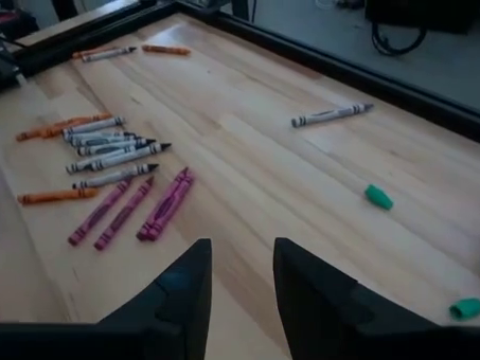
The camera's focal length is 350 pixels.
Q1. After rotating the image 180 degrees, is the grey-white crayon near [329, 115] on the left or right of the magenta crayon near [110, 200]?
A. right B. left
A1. B

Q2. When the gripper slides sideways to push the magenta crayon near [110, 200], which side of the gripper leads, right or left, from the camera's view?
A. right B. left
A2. B

